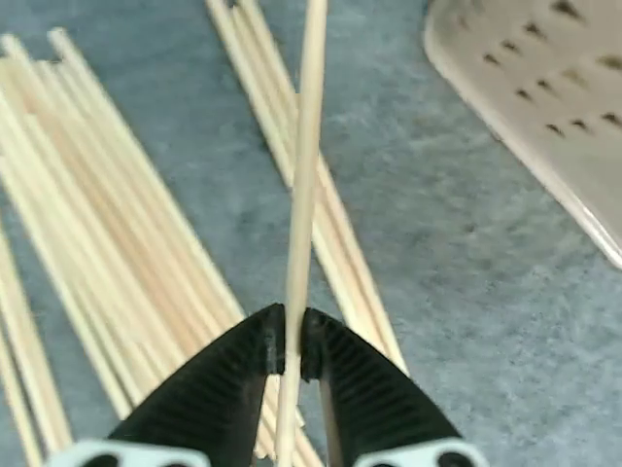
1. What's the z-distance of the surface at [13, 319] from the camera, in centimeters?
Roughly 18.6 centimeters from the viewpoint.
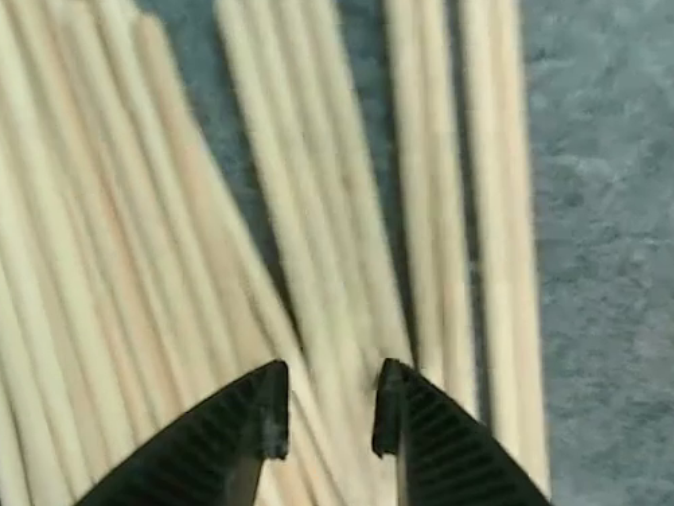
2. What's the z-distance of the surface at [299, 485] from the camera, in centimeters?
Roughly 13.0 centimeters from the viewpoint.
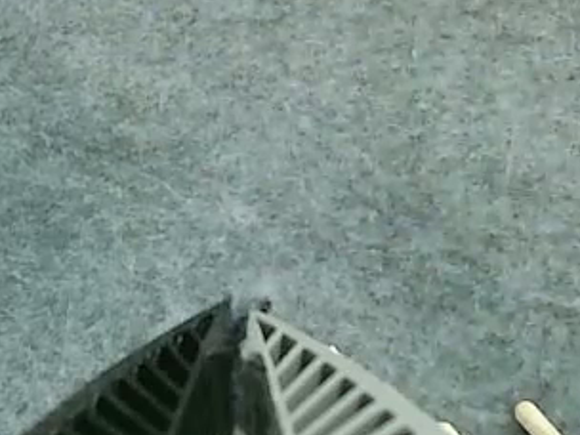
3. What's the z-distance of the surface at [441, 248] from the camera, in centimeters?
Roughly 22.3 centimeters from the viewpoint.
